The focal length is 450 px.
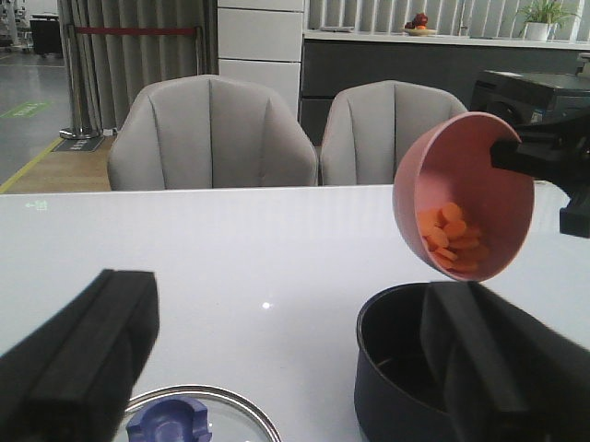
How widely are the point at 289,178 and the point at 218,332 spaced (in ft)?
2.154

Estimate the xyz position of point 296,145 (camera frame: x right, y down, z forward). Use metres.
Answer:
(0.002, -0.136, 1.104)

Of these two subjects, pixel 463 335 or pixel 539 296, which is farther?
pixel 539 296

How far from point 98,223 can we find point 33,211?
12.0cm

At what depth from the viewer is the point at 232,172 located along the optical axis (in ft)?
3.796

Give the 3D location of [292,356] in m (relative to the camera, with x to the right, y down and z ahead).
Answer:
(-0.003, 0.161, 0.468)

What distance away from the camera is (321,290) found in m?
0.581

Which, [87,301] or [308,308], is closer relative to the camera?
[87,301]

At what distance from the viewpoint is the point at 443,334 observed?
3.64 inches

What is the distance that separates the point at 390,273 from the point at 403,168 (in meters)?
0.306

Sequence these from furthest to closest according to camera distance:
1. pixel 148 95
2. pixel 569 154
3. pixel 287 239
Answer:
1. pixel 148 95
2. pixel 287 239
3. pixel 569 154

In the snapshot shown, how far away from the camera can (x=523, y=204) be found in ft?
1.257

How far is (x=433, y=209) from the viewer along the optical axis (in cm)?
39.0

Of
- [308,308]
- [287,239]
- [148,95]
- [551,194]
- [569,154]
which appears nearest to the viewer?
[569,154]

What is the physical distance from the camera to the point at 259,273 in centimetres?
61.1

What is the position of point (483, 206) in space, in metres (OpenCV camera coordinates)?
(0.165, 0.005, 0.399)

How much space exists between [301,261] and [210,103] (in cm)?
64.1

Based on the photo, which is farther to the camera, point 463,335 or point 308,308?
point 308,308

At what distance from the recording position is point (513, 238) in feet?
1.254

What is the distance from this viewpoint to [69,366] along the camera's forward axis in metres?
0.066

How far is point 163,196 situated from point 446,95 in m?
0.826

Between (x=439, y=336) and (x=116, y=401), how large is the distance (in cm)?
6.3

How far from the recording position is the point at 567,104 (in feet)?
6.147
